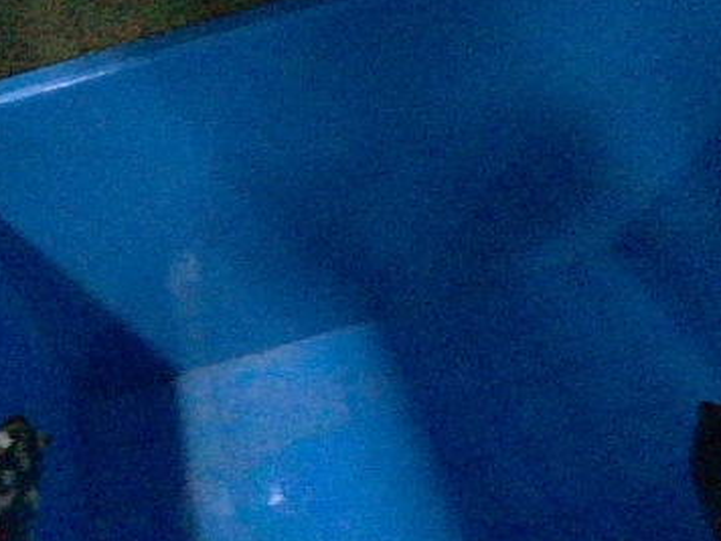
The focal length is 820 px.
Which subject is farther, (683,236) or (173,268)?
(683,236)

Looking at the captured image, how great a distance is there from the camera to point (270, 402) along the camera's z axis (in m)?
0.374

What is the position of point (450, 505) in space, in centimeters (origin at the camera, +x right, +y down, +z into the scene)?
(3.5, 9.5, 33.3)

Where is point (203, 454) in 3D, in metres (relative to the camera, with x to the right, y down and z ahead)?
(-0.069, 0.082, 0.359)

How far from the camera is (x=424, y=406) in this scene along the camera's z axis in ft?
1.198

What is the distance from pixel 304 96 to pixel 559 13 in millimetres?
104

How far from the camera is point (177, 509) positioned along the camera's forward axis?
34.2 centimetres

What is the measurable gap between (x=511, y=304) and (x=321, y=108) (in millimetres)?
142

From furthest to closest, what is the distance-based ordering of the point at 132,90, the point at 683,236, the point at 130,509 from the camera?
the point at 683,236 > the point at 130,509 > the point at 132,90

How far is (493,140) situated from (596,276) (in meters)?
0.095

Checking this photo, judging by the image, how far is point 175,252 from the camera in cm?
34.3

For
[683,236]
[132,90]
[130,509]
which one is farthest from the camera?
[683,236]

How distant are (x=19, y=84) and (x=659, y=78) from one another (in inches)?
10.21

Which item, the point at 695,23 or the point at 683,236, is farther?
the point at 683,236

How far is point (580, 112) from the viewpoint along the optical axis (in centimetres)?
35.7

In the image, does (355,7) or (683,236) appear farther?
(683,236)

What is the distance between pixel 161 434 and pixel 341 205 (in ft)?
0.432

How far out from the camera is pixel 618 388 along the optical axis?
0.362m

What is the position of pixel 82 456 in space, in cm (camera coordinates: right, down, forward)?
(-12.3, 8.2, 35.4)

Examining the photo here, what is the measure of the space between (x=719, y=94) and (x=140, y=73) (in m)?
0.252

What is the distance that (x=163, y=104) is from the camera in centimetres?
29.8

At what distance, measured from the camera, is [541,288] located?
1.318 ft

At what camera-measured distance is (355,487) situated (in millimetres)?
342
